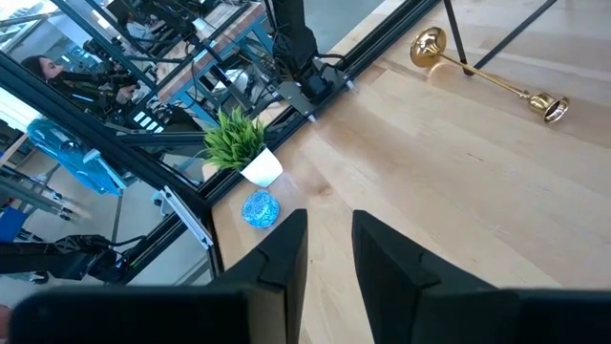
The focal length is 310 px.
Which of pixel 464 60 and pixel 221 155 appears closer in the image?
pixel 464 60

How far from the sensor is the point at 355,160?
514mm

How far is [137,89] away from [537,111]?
1.96 m

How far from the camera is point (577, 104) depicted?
356mm

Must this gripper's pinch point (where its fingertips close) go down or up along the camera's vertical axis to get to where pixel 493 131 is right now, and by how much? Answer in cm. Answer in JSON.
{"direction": "up", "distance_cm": 6.8}

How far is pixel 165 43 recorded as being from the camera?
205.8 centimetres

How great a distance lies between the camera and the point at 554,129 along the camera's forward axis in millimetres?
354

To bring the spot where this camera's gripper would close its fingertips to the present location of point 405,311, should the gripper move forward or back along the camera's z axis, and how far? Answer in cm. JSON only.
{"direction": "back", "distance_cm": 4.3}

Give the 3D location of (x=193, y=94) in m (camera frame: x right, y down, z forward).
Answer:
(-0.638, -0.434, 1.785)

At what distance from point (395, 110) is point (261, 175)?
26.7 cm

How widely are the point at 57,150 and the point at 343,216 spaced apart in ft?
8.05

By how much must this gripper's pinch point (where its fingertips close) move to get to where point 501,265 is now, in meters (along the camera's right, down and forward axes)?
(0.184, 0.076, 0.194)

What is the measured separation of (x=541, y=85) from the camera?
0.40 meters

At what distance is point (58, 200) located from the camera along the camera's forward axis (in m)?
4.28

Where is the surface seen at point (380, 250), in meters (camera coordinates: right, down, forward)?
(0.019, 0.021, 0.079)

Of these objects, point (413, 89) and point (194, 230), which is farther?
point (194, 230)

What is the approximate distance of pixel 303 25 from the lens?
54.0cm

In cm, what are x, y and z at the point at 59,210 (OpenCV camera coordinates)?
(-341.2, 57.6, 429.4)

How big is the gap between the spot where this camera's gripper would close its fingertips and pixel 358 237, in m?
0.01

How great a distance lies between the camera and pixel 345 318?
1.189 feet

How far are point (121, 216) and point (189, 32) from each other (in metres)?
2.28

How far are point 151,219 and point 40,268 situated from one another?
2.38 m

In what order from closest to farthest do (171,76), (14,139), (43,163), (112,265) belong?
1. (112,265)
2. (171,76)
3. (14,139)
4. (43,163)

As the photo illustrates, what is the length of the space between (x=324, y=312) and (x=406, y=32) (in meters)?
0.58

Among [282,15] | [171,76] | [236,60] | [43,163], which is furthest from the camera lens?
[43,163]

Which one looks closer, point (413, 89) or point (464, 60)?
point (464, 60)

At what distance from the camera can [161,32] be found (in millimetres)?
2142
